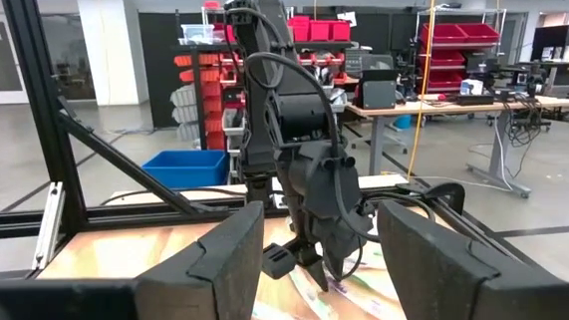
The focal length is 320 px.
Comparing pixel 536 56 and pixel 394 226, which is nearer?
pixel 394 226

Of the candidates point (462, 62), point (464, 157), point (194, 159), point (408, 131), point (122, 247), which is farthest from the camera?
point (462, 62)

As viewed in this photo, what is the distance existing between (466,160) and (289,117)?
11.241 ft

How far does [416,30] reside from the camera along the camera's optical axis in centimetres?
475.1

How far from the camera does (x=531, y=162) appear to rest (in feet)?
10.516

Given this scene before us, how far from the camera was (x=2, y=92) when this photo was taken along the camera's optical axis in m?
4.829

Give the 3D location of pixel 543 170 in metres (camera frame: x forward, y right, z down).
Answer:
(3.007, 2.456, 0.104)

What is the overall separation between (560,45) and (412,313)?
5.589 m

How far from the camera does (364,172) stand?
2961 mm

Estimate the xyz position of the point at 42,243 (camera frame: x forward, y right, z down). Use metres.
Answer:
(0.531, -0.398, 0.137)

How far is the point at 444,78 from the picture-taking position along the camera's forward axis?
4652 millimetres

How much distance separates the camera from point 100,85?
4937 millimetres

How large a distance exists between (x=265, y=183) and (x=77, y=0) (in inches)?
214.94

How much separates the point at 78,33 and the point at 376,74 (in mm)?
4705

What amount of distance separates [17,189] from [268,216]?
303.3 cm

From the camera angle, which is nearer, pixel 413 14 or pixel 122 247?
pixel 122 247

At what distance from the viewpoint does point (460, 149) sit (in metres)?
3.644

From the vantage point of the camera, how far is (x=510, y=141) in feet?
8.739

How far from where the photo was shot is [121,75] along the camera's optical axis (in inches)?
193.43

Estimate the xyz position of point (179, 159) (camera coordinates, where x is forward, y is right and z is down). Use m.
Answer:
(2.352, -0.760, -0.007)

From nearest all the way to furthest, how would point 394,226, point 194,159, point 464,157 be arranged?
point 394,226 < point 194,159 < point 464,157

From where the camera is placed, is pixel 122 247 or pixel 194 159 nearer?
pixel 122 247

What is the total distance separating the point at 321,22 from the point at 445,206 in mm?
1714
